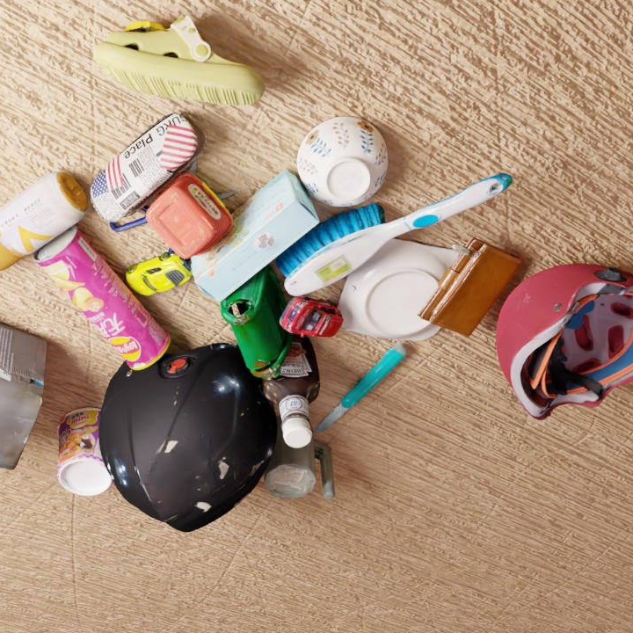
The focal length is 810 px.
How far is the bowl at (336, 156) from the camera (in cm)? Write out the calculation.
Edges: (296, 161), (388, 161)
Physical size across the view ≈ 11.2 cm
Size in the image = 388 - 296 = 92 px
Distance = focal length * physical size / size in the image = 810 * 11.2 / 92 = 98.6 cm
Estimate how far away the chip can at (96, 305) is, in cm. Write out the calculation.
Edges: (52, 240), (158, 360)
Physical size across the view ≈ 21.5 cm
Size in the image = sqrt((158 - 52)^2 + (360 - 240)^2) = 160 px
Distance = focal length * physical size / size in the image = 810 * 21.5 / 160 = 108.8 cm
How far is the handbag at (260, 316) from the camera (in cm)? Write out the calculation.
Edges: (236, 289), (278, 375)
Physical size across the view ≈ 12.8 cm
Size in the image = sqrt((278 - 236)^2 + (375 - 289)^2) = 96 px
Distance = focal length * physical size / size in the image = 810 * 12.8 / 96 = 108.0 cm
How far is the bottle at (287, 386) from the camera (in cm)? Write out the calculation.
Edges: (303, 337), (287, 445)
Physical size across the view ≈ 15.0 cm
Size in the image = sqrt((303 - 287)^2 + (445 - 337)^2) = 109 px
Distance = focal length * physical size / size in the image = 810 * 15.0 / 109 = 111.5 cm
